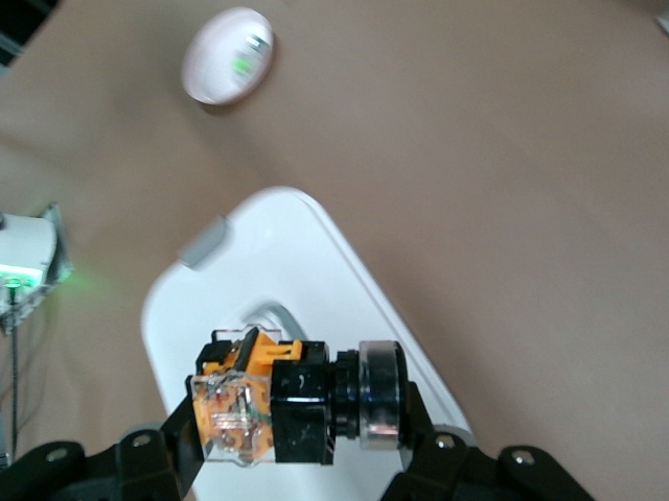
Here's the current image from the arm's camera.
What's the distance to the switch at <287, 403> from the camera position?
12.0 cm.
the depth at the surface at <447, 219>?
47.8 cm.
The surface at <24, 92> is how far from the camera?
104.6 cm.
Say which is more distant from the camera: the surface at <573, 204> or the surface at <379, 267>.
The surface at <379, 267>.
